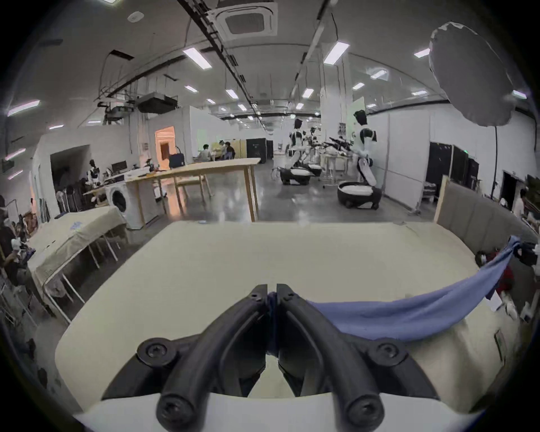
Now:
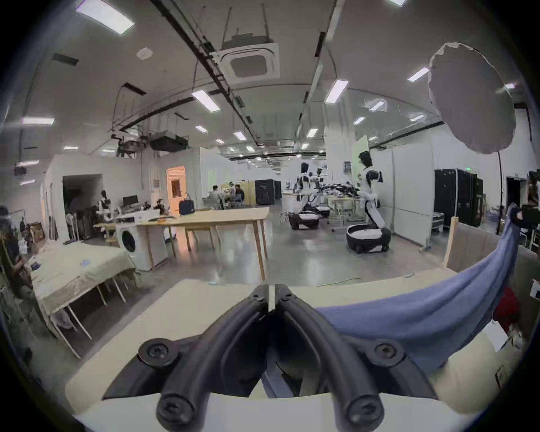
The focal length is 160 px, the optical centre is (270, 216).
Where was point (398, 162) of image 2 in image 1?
[393, 126]
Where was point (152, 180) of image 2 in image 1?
[141, 144]
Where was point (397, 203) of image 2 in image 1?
[390, 166]
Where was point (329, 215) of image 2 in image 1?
[321, 174]
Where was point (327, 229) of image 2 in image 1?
[318, 185]
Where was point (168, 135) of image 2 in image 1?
[157, 97]
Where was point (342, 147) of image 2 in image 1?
[338, 109]
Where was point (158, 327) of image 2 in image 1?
[146, 264]
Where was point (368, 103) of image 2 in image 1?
[369, 70]
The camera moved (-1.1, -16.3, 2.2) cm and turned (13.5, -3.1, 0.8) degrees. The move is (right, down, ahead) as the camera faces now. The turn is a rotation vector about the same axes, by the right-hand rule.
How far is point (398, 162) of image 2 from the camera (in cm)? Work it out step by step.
In image 1: (393, 126)
Lens distortion: too large to triangulate
Estimated depth ≈ 233.3 cm
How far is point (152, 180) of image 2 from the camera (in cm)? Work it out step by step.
In image 1: (141, 144)
Lens distortion: too large to triangulate
Estimated depth ≈ 589.4 cm
